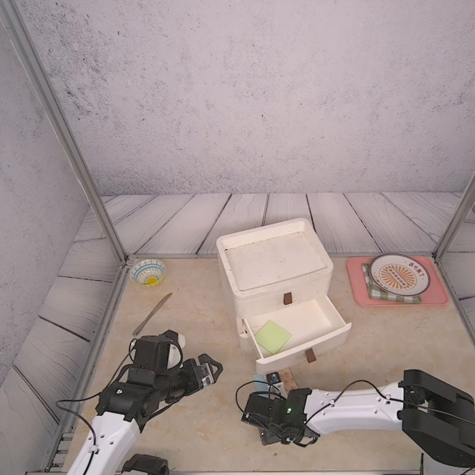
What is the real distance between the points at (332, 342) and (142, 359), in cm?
46.4
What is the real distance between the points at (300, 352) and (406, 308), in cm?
45.3
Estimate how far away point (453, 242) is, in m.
1.199
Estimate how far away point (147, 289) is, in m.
1.132
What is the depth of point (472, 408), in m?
0.486
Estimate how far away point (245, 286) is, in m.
0.829
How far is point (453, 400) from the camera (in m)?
0.481
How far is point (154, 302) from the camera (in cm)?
110.9
